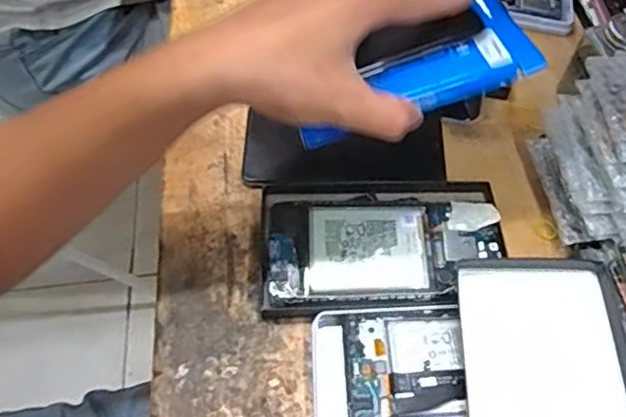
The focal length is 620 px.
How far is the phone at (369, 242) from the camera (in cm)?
44.0
